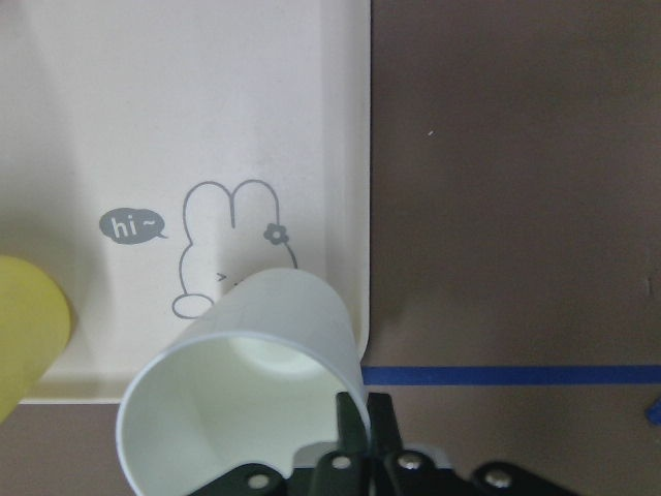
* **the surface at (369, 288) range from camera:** 22cm
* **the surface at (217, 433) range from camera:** 18cm
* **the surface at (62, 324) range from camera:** 21cm
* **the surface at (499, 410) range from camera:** 24cm
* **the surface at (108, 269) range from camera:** 22cm
